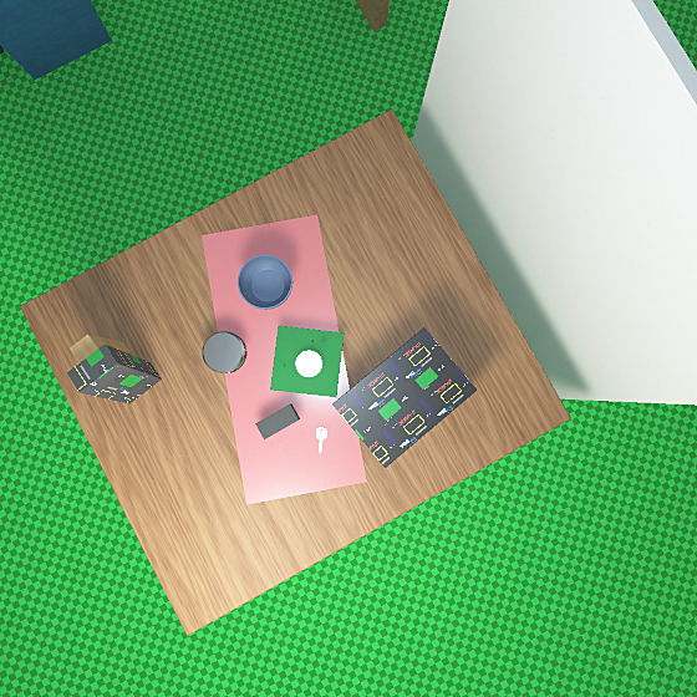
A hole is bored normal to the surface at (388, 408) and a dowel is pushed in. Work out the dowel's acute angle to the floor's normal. 0 degrees
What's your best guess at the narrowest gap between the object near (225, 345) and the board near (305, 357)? 5.8 cm
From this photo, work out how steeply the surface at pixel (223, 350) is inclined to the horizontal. 0 degrees
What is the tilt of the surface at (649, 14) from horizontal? 1 degree
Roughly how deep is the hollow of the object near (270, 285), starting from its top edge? 4.0 cm
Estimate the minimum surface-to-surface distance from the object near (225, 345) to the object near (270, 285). 6.6 cm
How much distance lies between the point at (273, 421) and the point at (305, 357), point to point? 14.1 cm
